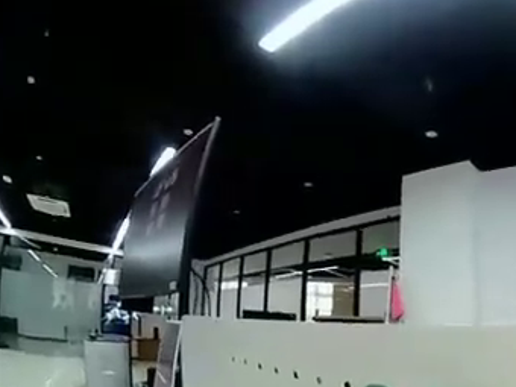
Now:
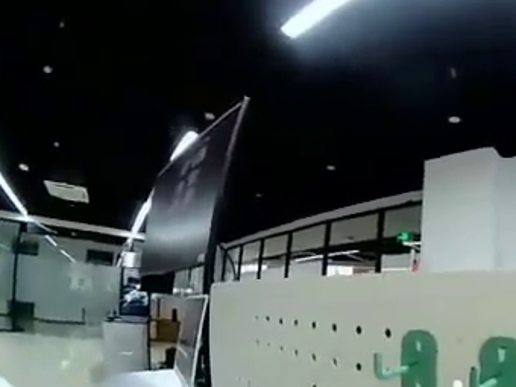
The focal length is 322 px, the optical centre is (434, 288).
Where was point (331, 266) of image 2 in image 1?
[311, 282]
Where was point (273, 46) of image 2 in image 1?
[251, 60]
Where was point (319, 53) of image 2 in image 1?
[297, 68]
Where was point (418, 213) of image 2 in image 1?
[396, 229]
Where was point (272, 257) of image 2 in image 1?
[252, 274]
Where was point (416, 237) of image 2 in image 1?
[395, 253]
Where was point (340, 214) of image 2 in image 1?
[318, 231]
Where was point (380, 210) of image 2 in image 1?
[357, 226]
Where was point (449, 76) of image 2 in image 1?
[426, 89]
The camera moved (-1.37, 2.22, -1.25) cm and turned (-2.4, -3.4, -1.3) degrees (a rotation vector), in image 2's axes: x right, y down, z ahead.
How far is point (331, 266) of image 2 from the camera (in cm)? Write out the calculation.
Match in image 1: (311, 282)
Lens distortion: too large to triangulate
Estimated depth ≈ 443.8 cm
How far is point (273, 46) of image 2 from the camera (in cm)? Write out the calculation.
Match in image 1: (251, 60)
Lens distortion: too large to triangulate
Estimated depth ≈ 152.6 cm
